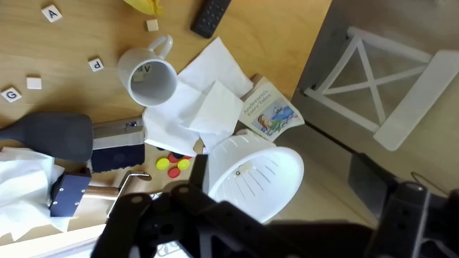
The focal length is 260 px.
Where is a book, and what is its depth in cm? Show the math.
Pixel: (276, 116)
Opposite edges: (251, 129), (284, 96)
Span in pixels = √((284 − 251)² + (129 − 96)²) = 47 px
Actual span ≈ 12.4 cm
Depth = focal length × actual span ÷ span in pixels = 260 × 12.4 ÷ 47 = 68.6 cm
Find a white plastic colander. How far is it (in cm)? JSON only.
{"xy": [265, 179], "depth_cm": 72.4}
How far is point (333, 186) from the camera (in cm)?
126.6
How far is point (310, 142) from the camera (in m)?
1.474
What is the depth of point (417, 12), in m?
1.105
